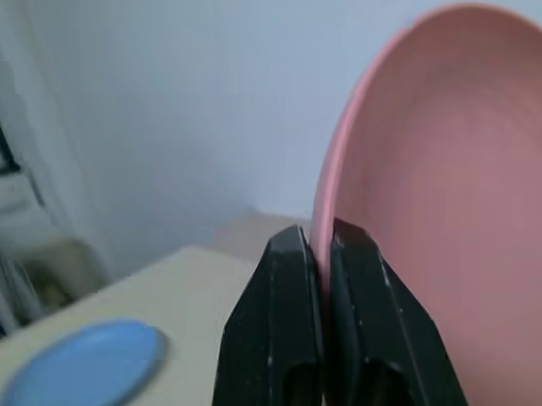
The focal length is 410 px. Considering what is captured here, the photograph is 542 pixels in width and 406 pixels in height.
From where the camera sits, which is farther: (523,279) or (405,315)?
(523,279)

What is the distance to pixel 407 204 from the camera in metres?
0.127

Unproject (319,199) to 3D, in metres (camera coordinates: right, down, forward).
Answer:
(0.010, -0.001, 0.085)

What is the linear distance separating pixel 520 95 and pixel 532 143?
2.1 cm

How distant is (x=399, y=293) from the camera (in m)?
0.067

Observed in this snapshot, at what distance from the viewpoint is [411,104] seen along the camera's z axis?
0.427ft

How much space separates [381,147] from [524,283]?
8.5 cm

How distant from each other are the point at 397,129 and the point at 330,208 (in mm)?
57

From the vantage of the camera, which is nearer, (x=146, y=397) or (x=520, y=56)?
(x=520, y=56)

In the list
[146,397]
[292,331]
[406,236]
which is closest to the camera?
[292,331]

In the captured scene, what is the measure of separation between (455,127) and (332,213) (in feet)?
0.290

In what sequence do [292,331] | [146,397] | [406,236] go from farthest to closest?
1. [146,397]
2. [406,236]
3. [292,331]

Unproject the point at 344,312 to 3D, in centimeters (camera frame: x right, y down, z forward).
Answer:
(1.2, 1.8, 6.7)

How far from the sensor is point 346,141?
8.9 centimetres

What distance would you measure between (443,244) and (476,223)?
0.83 inches

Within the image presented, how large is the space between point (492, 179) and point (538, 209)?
2.9 cm

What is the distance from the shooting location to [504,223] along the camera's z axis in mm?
151

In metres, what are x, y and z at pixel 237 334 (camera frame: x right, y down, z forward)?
(-0.005, 0.021, 0.063)

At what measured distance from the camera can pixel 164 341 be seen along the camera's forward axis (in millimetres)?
575

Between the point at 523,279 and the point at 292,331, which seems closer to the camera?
the point at 292,331

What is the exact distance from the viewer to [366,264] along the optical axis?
7.2 cm

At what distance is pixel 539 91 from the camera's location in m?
0.163

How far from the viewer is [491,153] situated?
0.155m
